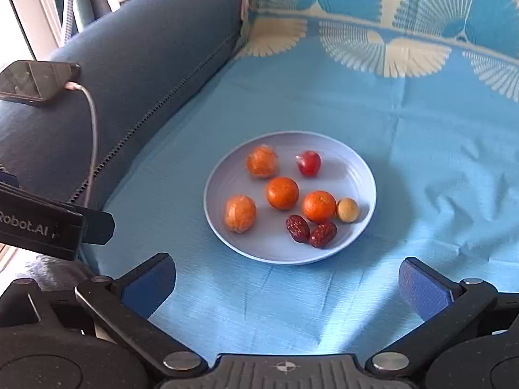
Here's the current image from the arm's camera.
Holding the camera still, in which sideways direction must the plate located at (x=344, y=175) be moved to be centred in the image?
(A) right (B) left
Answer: (B)
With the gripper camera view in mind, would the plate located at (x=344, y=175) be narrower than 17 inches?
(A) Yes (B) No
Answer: (A)
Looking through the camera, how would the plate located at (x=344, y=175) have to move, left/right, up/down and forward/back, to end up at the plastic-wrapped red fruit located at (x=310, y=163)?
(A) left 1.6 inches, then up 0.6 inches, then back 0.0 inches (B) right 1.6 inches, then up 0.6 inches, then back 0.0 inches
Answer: (A)
